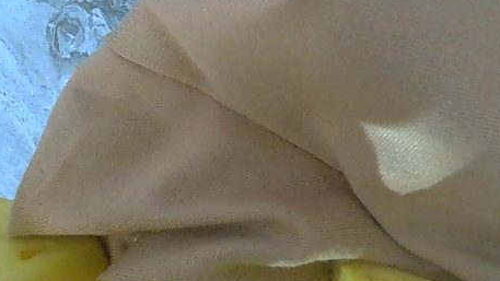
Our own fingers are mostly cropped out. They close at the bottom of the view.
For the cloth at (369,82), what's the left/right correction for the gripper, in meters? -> Around 0.02 m to the right.
